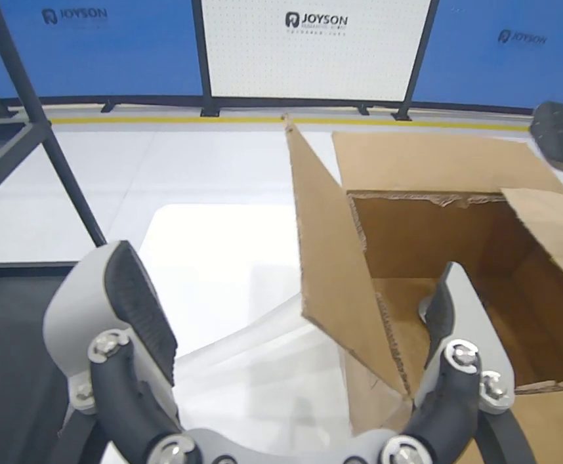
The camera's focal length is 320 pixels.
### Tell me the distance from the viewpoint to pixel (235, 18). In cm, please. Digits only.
197.9

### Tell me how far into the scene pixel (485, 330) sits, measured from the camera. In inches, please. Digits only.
3.5

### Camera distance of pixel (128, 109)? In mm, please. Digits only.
2359

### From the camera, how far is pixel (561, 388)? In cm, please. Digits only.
19.4

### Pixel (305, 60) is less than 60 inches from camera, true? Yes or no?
no

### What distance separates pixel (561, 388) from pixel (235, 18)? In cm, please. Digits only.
233.2

